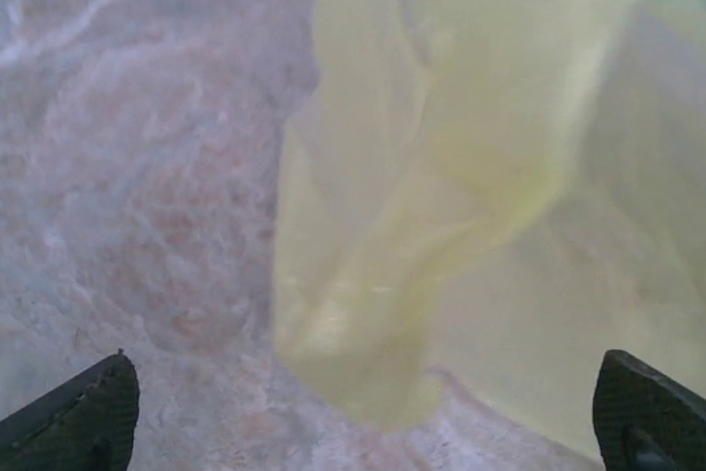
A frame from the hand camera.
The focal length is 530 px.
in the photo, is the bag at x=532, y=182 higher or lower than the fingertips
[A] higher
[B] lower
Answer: A
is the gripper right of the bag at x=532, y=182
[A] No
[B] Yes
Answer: A
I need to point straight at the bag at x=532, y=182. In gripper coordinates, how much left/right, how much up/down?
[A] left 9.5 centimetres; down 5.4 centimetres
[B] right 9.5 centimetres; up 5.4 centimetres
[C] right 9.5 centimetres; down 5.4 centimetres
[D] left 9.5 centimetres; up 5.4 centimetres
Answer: C
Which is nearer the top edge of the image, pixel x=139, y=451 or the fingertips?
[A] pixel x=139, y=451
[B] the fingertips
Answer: B
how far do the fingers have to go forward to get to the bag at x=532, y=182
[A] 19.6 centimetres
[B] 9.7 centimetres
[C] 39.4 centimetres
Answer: A
